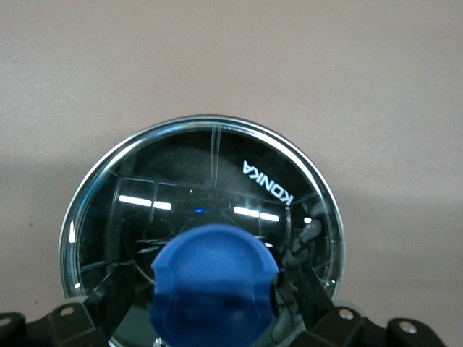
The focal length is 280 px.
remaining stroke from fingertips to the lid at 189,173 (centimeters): 2
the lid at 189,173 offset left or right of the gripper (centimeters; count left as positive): +2
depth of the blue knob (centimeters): 13
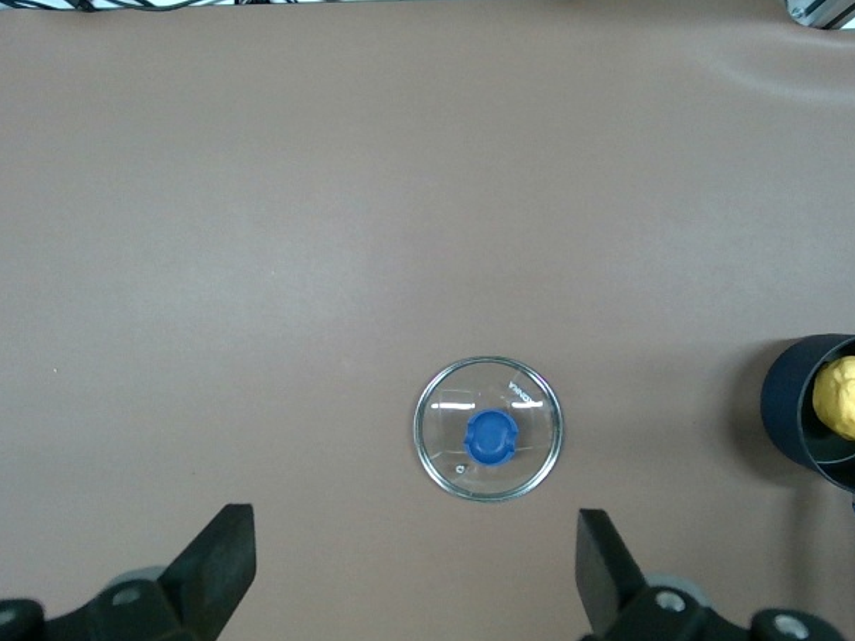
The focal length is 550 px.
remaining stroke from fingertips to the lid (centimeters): 43
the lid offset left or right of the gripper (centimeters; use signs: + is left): -5
